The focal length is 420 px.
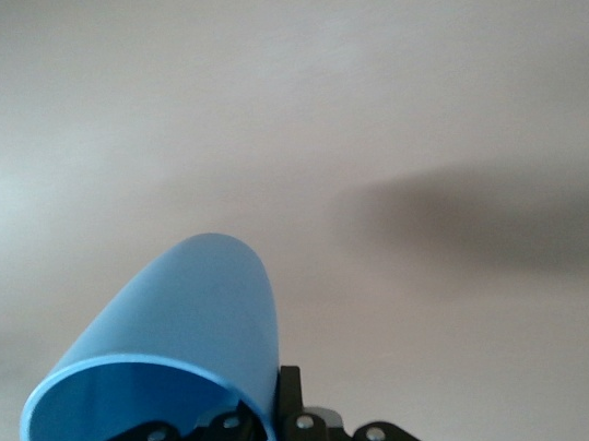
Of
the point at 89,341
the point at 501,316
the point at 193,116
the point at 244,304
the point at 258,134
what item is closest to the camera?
the point at 89,341

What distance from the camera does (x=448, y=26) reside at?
0.824 ft

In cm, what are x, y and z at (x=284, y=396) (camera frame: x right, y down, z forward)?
(-0.3, 5.6, 13.2)

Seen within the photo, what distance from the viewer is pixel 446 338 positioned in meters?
0.33

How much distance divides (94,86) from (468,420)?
17.72 inches

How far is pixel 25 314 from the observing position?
64.9 cm

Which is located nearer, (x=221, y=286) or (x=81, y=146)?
(x=221, y=286)

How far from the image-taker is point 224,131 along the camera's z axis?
353 millimetres

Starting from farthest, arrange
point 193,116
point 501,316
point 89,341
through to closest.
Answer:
point 193,116 → point 501,316 → point 89,341

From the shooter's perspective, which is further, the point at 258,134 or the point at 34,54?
the point at 34,54

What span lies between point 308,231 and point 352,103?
11.1 cm

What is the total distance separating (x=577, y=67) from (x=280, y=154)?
0.20 metres

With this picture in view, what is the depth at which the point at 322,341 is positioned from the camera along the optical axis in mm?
390

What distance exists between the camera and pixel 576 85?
23.3cm

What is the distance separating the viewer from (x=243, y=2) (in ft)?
1.00

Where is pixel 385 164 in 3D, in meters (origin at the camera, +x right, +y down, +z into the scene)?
(0.064, -0.040, 0.300)

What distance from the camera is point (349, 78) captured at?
0.949ft

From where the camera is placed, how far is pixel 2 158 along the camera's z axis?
0.52m

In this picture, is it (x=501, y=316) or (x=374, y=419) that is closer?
(x=501, y=316)

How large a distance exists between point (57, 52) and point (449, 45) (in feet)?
1.16

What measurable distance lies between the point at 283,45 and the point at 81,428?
260 millimetres

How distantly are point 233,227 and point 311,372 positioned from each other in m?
0.16

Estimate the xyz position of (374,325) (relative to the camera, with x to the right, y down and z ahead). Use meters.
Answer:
(0.068, 0.090, 0.357)
